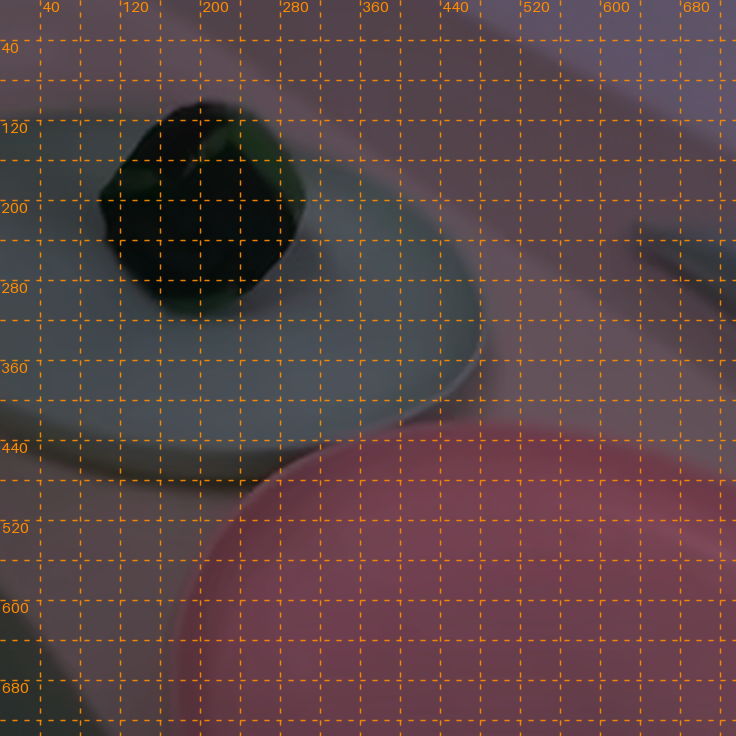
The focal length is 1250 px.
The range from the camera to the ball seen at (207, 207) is 375 millimeters.
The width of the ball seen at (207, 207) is 62 millimeters.
